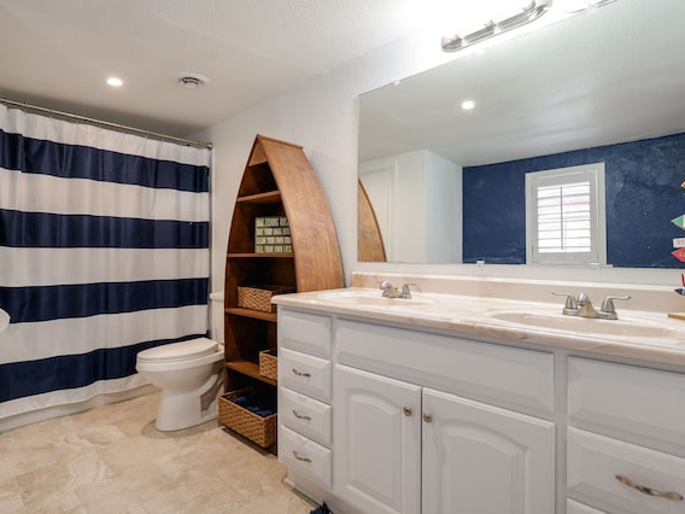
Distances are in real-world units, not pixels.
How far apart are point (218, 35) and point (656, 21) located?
1795 millimetres

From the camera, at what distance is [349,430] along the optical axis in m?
1.44

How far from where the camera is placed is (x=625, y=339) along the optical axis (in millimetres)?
864

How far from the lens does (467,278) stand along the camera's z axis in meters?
1.71

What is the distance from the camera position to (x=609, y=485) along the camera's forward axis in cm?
88

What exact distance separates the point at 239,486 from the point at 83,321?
164 centimetres

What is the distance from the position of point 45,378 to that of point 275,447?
5.25ft

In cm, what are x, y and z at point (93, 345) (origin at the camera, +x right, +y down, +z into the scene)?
(-171, 61, 265)

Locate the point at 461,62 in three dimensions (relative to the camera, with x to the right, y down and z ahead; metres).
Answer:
(0.52, -0.86, 1.70)

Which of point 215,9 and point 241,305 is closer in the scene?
point 215,9

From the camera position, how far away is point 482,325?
1054mm

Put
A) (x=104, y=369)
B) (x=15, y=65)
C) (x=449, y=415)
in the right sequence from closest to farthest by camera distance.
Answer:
1. (x=449, y=415)
2. (x=15, y=65)
3. (x=104, y=369)

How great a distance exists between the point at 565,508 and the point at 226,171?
9.46 ft

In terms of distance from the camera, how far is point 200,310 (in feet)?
10.3

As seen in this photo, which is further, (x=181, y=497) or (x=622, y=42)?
(x=181, y=497)

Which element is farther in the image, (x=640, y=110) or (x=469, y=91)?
(x=469, y=91)

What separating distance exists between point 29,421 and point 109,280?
0.98 metres

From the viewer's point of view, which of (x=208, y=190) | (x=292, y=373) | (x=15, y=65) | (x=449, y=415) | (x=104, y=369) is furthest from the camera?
(x=208, y=190)

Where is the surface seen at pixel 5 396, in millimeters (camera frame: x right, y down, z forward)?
(-2017, 834, 2312)

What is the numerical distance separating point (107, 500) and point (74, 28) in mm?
2163

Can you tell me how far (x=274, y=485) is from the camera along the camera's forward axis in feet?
5.86

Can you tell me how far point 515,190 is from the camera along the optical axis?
1.59 m

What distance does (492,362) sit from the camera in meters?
1.06
